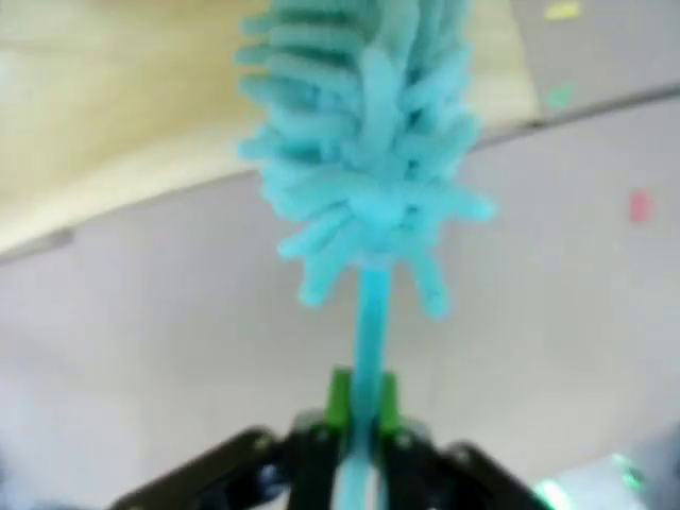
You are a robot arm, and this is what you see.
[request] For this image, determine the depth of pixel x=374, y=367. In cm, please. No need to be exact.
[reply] Roughly 13 cm
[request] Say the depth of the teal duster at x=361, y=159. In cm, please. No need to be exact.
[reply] Roughly 12 cm
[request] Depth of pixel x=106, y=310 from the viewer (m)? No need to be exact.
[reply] Roughly 0.38 m
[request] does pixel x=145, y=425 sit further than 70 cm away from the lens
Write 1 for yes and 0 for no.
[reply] 0
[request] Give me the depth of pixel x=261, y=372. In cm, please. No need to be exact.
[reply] Roughly 37 cm
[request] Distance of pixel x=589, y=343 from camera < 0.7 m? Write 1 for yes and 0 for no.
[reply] 1
